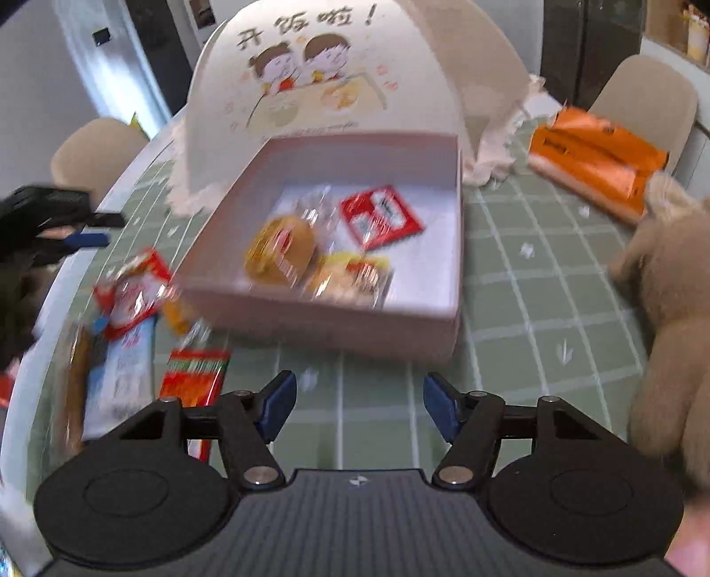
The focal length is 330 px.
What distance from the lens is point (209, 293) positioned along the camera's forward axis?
22.0 centimetres

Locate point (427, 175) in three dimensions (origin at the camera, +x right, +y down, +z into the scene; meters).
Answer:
(0.071, -0.127, 0.318)

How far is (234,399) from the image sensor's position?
0.090 m

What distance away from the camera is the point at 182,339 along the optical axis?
275 millimetres

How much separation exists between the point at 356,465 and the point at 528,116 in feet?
1.782

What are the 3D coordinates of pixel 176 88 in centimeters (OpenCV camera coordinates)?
(-201.2, -234.3, 268.9)

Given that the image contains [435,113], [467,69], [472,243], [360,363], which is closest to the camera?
[360,363]

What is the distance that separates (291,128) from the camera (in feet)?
1.161

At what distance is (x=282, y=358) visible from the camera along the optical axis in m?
0.250

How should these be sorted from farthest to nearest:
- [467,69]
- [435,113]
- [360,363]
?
[467,69] → [435,113] → [360,363]

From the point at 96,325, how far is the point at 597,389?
0.484m

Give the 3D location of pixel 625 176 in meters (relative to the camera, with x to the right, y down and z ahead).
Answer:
(0.278, -0.128, 0.242)

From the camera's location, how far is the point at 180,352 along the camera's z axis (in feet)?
0.863

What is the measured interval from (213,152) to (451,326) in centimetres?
37.4

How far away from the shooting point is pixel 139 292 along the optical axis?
29.1 centimetres

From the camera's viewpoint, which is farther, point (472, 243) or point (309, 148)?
point (309, 148)

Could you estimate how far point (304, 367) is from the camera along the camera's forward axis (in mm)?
243

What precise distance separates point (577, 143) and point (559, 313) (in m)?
0.202

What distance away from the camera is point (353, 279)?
25.6 centimetres

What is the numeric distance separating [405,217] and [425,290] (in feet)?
0.276

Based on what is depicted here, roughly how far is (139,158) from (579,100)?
73.19 inches

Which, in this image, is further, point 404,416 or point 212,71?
point 212,71

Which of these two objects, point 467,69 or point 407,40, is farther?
point 467,69
